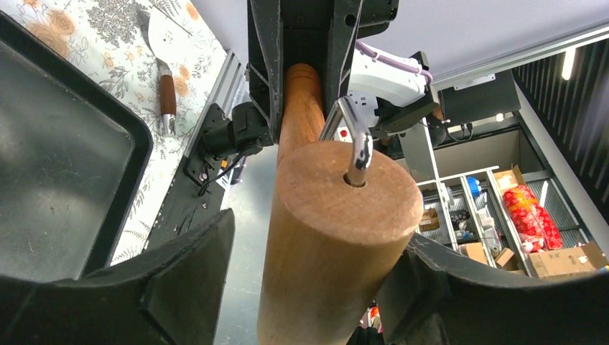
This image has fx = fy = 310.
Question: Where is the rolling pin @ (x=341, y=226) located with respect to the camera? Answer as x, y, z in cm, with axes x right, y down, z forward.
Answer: [0.8, 1.2, 7.1]

